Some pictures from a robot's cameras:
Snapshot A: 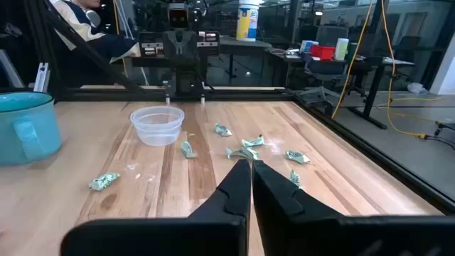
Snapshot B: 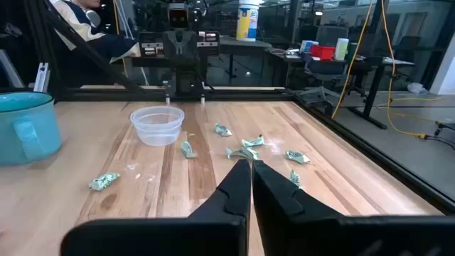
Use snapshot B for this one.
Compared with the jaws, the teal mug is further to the left in the image.
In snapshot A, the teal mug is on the left.
